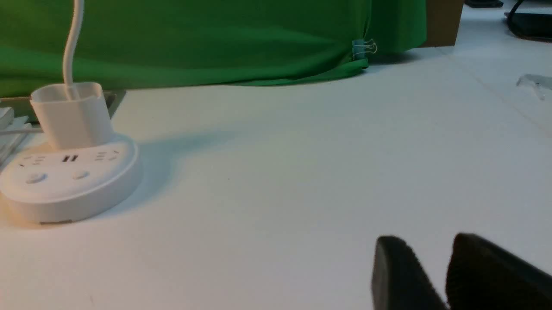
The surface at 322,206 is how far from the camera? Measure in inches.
14.8in
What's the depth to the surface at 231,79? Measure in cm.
64.9cm
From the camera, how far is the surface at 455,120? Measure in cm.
51.9cm
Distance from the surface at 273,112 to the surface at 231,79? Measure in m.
0.132m
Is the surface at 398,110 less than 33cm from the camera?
no
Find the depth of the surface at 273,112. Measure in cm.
55.9cm
